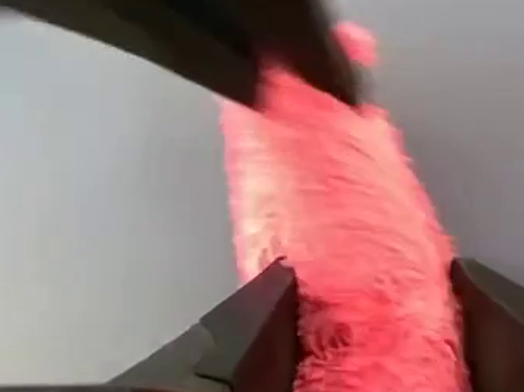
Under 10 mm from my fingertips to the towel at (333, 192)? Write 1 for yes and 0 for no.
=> 0
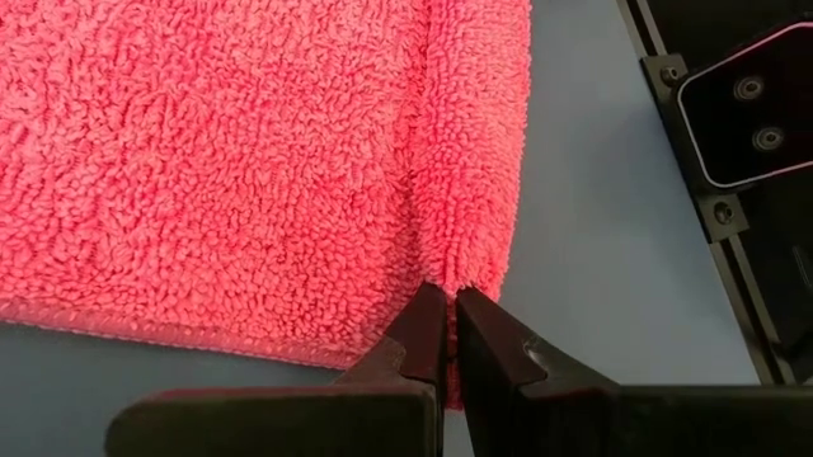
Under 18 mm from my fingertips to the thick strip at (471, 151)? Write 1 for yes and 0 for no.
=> 0
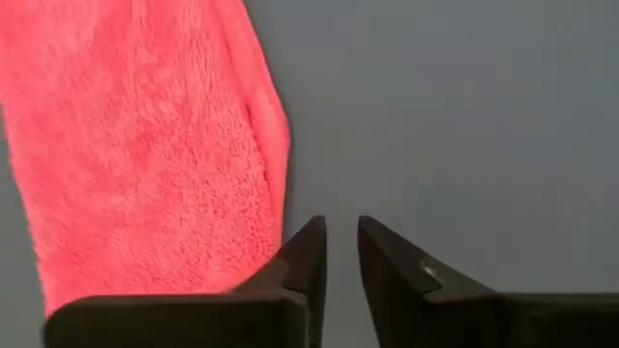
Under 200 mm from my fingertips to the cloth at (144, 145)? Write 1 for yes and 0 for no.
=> 1
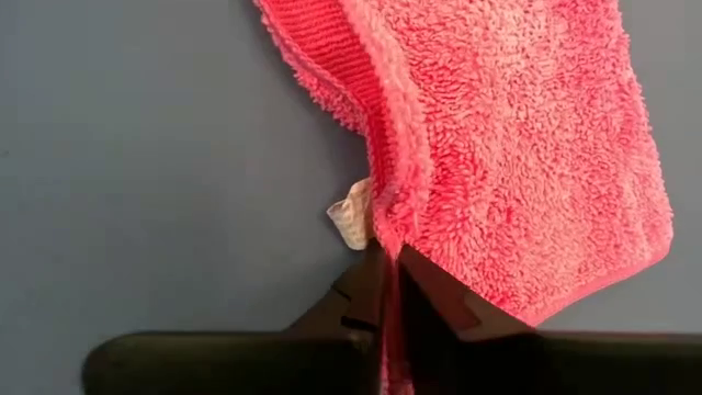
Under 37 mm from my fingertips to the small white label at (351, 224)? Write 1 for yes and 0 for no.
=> 1
